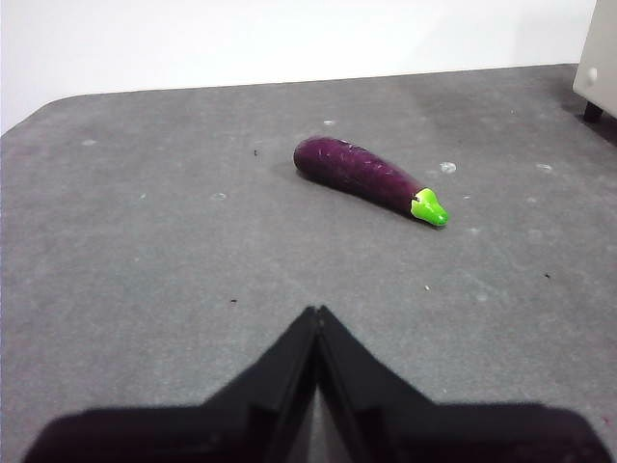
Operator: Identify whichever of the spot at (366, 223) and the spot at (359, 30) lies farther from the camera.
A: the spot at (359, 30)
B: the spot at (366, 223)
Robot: A: the spot at (359, 30)
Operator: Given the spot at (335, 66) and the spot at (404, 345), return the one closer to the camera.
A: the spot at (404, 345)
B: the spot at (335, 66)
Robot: A: the spot at (404, 345)
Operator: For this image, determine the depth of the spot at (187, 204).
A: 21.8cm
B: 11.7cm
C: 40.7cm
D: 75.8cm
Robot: C: 40.7cm
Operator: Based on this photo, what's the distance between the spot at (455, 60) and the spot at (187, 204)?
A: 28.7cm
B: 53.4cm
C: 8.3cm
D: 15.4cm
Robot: B: 53.4cm
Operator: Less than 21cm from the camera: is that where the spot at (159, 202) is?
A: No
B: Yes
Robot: A: No
